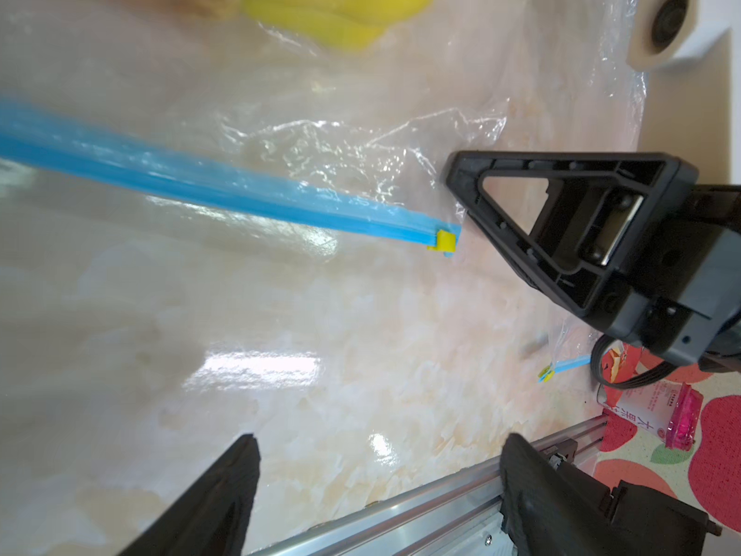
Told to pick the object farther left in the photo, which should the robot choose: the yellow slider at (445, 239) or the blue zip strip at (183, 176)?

the blue zip strip

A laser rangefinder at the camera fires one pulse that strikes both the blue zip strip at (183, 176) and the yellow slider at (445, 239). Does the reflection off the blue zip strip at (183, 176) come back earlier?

yes

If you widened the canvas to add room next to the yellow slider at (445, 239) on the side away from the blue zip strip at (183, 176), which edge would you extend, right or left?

right

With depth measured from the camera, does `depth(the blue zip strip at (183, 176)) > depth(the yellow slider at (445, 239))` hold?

no

